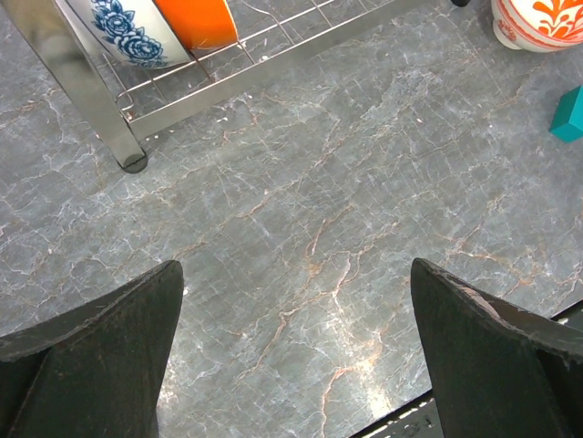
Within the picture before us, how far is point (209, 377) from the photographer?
1.002ft

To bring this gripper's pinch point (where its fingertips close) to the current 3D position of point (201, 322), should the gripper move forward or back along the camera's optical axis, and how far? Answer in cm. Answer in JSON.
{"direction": "forward", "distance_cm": 16.3}

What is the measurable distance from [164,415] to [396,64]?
37.4 centimetres

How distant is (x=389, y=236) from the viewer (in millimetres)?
354

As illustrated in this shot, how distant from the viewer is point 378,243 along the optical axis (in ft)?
1.15

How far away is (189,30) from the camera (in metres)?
0.25

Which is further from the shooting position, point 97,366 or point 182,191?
point 182,191

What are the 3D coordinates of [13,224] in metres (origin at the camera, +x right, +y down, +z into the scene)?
(-0.213, 0.004, 0.303)

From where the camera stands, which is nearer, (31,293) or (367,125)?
(31,293)

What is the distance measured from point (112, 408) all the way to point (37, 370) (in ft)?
0.10

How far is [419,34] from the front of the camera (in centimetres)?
40.2

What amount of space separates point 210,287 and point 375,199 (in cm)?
16.4

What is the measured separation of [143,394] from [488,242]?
34.7 cm

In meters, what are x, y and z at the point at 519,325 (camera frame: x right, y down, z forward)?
(0.049, 0.023, 0.084)

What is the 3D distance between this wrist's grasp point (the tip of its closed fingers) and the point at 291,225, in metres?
0.19

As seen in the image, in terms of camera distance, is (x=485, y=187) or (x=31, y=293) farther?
(x=485, y=187)

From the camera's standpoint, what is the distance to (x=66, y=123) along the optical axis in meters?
0.33

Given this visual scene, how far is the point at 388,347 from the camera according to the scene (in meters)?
0.33

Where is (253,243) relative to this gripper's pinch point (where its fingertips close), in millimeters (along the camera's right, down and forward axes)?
(-33, 1, 182)

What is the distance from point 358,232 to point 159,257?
16.9 cm

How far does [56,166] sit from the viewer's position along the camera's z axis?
1.039 ft

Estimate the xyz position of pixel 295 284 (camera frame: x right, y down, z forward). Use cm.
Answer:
(0.4, 5.5, 33.1)

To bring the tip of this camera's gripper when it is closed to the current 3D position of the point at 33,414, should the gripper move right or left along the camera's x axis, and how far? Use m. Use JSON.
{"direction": "left", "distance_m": 0.045}

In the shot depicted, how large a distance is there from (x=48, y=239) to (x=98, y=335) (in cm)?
26.2

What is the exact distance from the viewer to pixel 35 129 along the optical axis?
0.32m

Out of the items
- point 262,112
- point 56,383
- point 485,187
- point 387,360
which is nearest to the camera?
point 56,383

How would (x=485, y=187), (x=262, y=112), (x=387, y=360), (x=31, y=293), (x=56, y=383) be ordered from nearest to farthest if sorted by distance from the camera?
(x=56, y=383) → (x=31, y=293) → (x=387, y=360) → (x=262, y=112) → (x=485, y=187)
